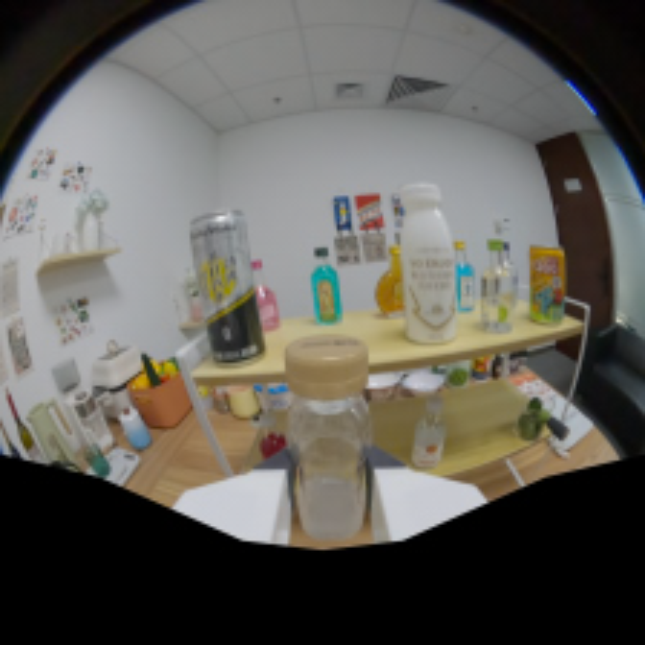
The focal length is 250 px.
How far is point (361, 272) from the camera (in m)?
1.992
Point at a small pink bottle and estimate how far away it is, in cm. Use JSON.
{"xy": [266, 303], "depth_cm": 32.7}
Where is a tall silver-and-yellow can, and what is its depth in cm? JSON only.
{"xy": [220, 240], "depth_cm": 19.3}
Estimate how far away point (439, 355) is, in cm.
19.6
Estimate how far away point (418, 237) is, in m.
0.195
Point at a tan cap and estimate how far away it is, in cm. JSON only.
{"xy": [329, 367], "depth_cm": 9.1}
